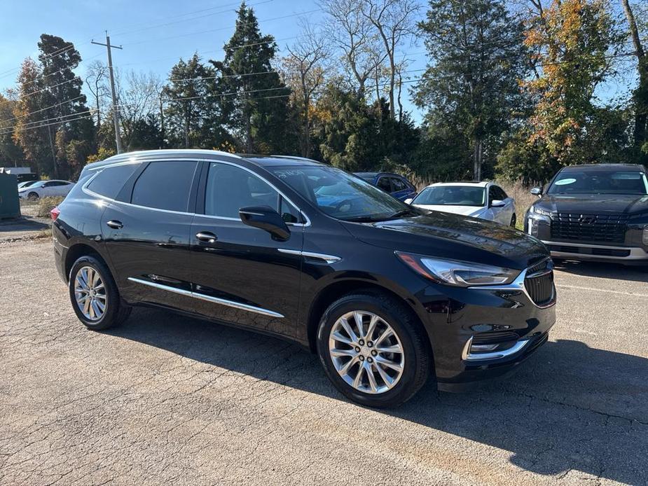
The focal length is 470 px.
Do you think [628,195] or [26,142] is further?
[26,142]

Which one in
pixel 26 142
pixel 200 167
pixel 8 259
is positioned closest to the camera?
pixel 200 167

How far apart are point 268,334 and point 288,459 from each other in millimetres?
1206

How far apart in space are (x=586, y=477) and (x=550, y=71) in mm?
22700

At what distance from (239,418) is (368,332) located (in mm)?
1049

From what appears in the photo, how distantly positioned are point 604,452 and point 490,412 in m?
0.70

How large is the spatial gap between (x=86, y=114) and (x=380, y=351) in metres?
60.6

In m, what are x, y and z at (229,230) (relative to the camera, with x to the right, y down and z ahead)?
(-0.77, -0.11, 3.88)

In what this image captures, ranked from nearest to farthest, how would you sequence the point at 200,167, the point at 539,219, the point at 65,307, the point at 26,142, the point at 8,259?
the point at 200,167 → the point at 65,307 → the point at 539,219 → the point at 8,259 → the point at 26,142

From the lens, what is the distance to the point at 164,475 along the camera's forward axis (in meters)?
2.63

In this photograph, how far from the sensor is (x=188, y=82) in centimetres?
4831

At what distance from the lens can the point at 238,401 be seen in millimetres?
3453

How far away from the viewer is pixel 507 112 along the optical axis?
33.2m

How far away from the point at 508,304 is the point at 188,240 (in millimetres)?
2616

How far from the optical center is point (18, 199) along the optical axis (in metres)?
18.2

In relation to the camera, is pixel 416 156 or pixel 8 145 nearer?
pixel 416 156

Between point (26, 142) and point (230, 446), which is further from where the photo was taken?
point (26, 142)

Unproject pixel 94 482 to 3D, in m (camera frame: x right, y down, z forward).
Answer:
(-1.25, 1.30, 2.57)

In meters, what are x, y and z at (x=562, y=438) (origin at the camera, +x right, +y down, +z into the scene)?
(1.46, 1.19, 2.90)

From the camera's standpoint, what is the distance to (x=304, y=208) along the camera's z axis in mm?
3627

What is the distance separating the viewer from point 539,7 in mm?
32531

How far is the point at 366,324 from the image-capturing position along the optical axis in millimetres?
3277

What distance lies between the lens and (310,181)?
4.10 m
